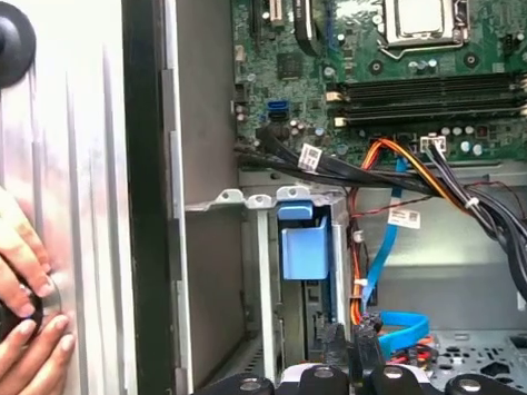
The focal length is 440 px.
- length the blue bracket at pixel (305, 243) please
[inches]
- around 1.6 inches
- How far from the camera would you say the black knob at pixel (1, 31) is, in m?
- around 0.417 metres
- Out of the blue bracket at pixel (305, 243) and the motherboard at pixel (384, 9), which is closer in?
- the blue bracket
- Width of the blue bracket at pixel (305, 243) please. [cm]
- around 2.4 centimetres
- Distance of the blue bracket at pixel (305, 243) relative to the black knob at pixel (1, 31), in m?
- around 0.393 metres
